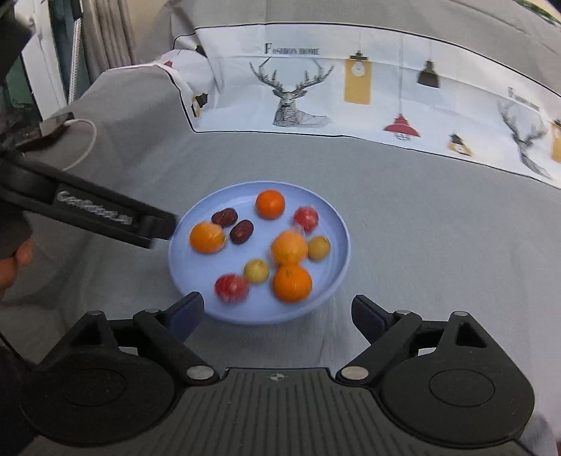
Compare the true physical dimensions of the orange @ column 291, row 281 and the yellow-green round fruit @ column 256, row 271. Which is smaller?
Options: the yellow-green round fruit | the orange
the yellow-green round fruit
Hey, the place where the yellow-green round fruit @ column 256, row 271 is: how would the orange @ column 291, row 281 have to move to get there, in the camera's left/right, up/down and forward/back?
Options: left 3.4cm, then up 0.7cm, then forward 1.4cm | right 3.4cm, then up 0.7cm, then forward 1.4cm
left 3.4cm, then up 0.7cm, then forward 1.4cm
